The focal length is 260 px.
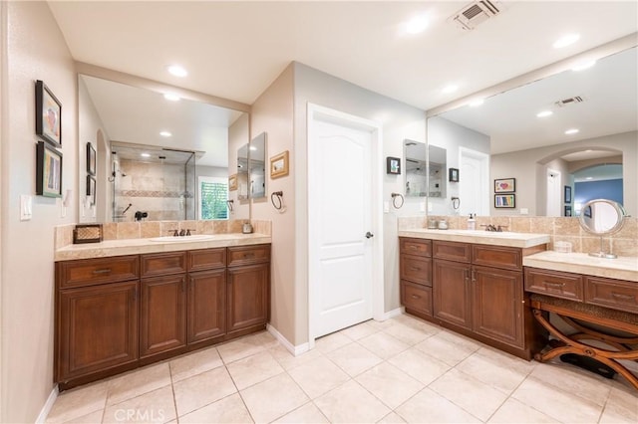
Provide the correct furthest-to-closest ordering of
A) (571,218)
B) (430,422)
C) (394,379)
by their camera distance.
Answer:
(571,218), (394,379), (430,422)

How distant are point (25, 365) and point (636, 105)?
4406 millimetres

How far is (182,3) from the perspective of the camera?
163cm

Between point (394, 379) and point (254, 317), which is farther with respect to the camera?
point (254, 317)

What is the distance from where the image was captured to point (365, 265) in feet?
9.45

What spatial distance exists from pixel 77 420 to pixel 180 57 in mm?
2654

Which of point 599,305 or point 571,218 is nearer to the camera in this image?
point 599,305

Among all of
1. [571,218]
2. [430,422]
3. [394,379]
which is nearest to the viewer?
[430,422]

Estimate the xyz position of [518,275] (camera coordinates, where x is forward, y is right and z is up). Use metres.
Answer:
(2.11, 1.64, -0.52)

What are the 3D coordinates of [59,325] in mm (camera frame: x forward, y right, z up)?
(1715, -1741, -765)

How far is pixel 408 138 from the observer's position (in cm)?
320

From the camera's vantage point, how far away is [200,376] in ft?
6.33

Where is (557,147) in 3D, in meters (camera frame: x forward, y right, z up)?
(2.45, 2.29, 0.62)

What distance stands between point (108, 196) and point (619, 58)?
176 inches

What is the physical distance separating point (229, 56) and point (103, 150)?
152cm

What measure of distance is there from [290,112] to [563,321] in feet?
10.3

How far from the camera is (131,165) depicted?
254 cm

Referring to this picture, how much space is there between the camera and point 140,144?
8.46ft

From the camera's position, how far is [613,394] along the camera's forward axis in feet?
5.50

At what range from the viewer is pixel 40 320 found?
1.49 metres

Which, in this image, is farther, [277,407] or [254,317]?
[254,317]

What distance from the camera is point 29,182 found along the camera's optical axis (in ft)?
4.58

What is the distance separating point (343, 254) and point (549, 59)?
100 inches
